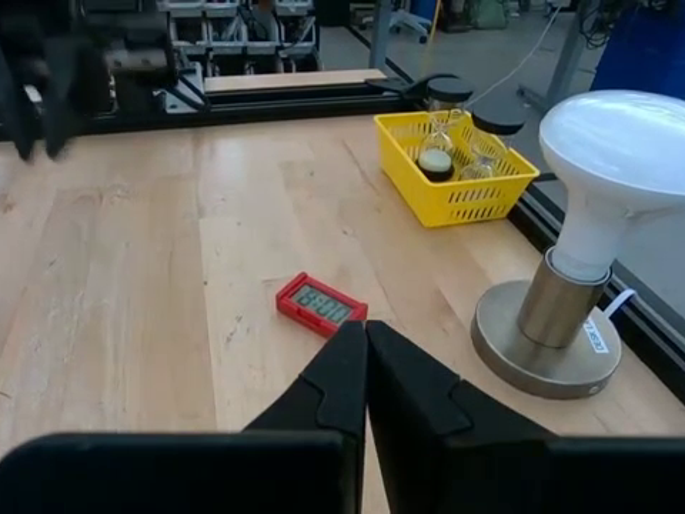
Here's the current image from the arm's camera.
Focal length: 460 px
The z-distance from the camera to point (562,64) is 267cm.
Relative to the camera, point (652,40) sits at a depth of 242cm.
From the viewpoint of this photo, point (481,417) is 6cm away.
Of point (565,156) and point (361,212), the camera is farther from point (361,212).
